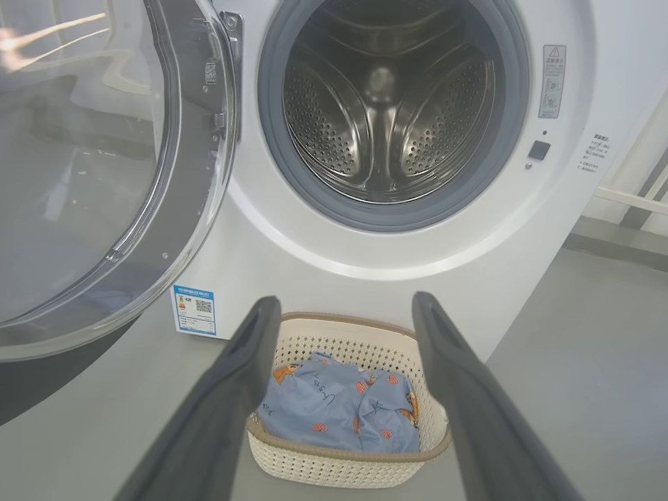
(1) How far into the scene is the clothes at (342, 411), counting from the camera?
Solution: 47.7 centimetres
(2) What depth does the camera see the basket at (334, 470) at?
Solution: 41.0 centimetres
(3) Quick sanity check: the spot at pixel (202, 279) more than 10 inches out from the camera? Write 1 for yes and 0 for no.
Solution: 1
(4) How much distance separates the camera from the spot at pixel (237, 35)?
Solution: 36.4 centimetres
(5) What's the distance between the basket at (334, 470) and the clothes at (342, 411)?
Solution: 7.8 centimetres
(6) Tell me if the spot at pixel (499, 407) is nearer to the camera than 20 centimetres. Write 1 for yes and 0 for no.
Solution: 1
